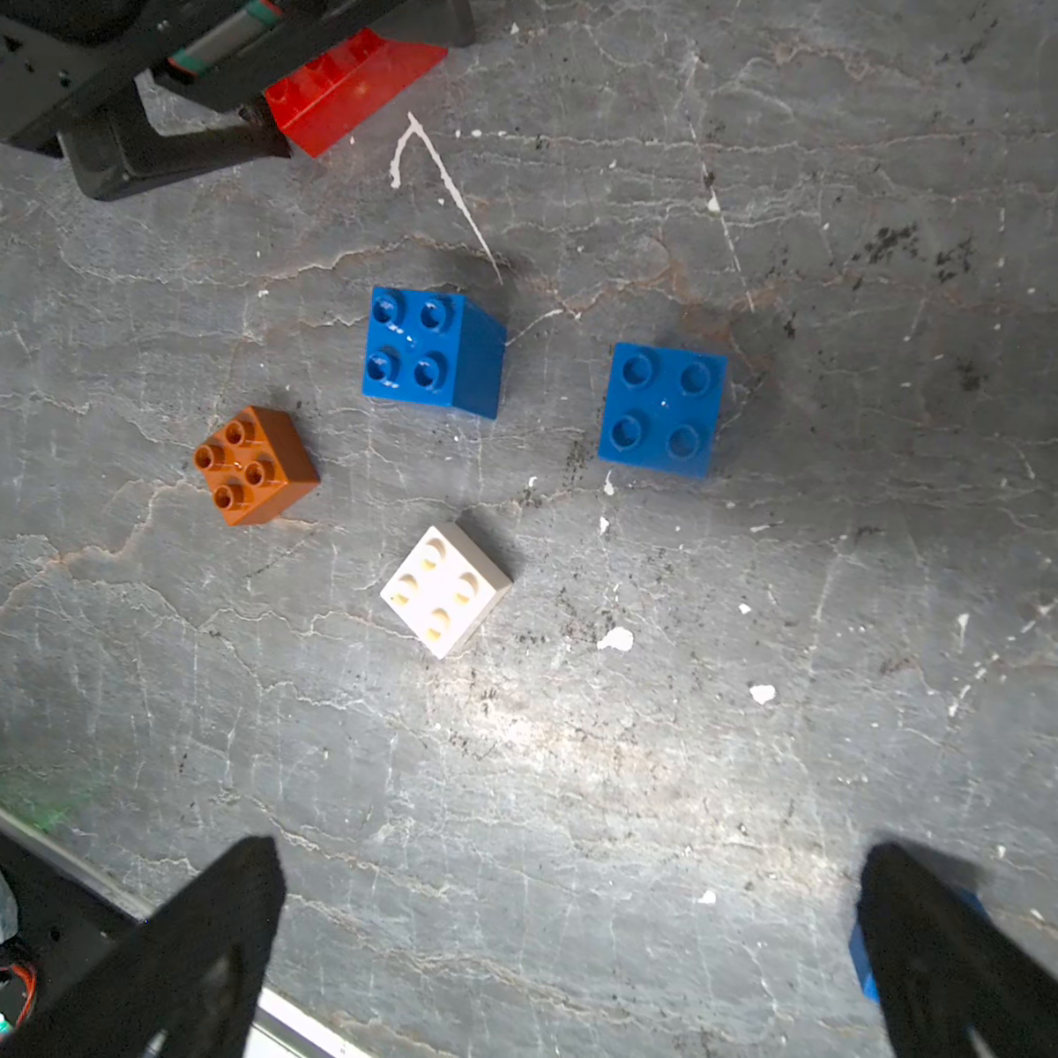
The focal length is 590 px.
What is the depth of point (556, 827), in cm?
22.0
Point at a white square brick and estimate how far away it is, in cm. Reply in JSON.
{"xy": [446, 585], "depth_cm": 20.4}
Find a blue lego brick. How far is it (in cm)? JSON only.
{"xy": [435, 339], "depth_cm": 18.1}
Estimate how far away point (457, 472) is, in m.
0.221
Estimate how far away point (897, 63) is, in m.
0.181
